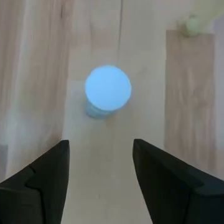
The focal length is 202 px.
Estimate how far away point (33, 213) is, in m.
0.054
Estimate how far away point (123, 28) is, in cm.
18.5
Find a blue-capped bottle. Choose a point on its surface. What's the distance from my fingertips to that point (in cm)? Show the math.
Where the fingertips would meet: at (101, 149), depth ~ 11.0 cm
Blue-capped bottle: at (108, 90), depth ~ 11.2 cm
Ahead = object depth - fingertip depth = 11.2 - 11.0 = 0.2 cm
Right of the fingertips ~ 0.4 cm
Down from the fingertips ~ -3.2 cm
Total distance = sqrt(ahead**2 + right**2 + down**2) = sqrt(0.2**2 + 0.4**2 + (-3.2)**2) = 3.2 cm
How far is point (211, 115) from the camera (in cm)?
17.8
